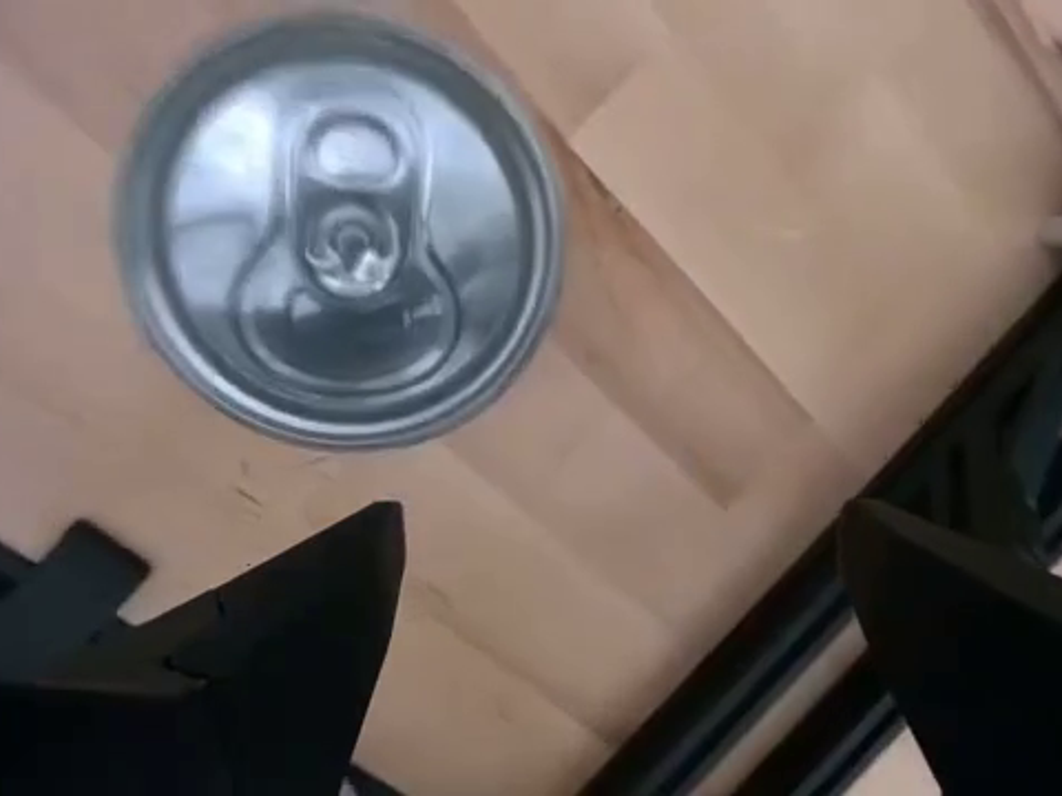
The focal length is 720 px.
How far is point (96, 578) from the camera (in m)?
0.198
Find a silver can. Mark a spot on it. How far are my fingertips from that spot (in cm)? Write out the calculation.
Where the fingertips would meet: pixel (634, 523), depth: about 10.9 cm
Silver can: pixel (339, 239), depth: about 20.0 cm
Forward = object depth - fingertip depth = 20.0 - 10.9 = 9.1 cm
Right of the fingertips: about -7.4 cm
Down from the fingertips: about -6.4 cm
Total distance = sqrt(forward^2 + right^2 + down^2) = sqrt(9.1^2 + (-7.4)^2 + (-6.4)^2) = 13.4 cm
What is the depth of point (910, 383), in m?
0.256
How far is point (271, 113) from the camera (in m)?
0.189
